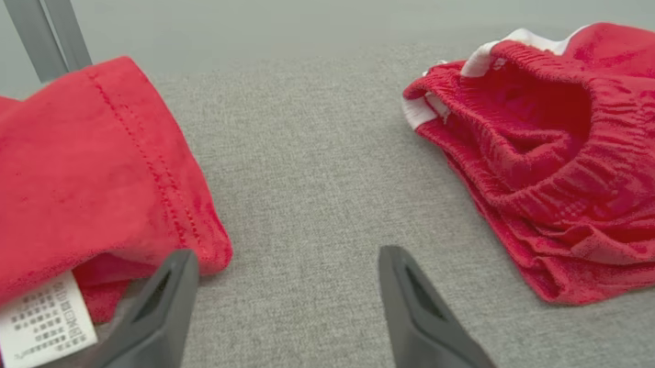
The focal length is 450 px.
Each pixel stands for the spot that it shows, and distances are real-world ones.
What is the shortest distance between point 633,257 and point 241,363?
0.429 ft

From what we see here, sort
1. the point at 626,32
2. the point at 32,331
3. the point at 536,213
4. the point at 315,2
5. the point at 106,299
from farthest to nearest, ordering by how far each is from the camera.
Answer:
1. the point at 315,2
2. the point at 626,32
3. the point at 536,213
4. the point at 106,299
5. the point at 32,331

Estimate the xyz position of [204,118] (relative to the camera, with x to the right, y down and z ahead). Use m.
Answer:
(-0.071, -0.037, 0.257)

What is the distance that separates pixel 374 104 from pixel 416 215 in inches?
3.84

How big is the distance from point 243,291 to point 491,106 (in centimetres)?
13.8

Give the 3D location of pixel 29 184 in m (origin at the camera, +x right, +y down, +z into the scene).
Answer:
(-0.094, 0.000, 0.133)

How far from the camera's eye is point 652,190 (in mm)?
158

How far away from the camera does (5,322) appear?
120 millimetres

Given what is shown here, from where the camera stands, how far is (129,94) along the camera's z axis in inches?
6.38

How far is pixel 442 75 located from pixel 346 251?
102mm

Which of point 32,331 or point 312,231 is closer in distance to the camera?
point 32,331

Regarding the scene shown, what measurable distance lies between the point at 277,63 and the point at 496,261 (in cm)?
21.6

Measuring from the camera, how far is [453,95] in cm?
21.4

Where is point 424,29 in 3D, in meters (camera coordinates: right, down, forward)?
(0.134, -0.214, 0.675)

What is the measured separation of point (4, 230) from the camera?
12.4cm

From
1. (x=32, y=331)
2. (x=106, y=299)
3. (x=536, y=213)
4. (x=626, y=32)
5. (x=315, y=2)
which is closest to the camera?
(x=32, y=331)

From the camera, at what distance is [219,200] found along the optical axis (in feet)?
0.655

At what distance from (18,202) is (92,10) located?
1.680ft

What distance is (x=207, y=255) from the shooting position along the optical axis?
0.506ft

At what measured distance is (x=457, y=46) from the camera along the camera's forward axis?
0.358 m

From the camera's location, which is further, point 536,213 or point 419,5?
point 419,5

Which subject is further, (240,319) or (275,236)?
(275,236)

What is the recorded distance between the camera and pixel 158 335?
0.254 ft
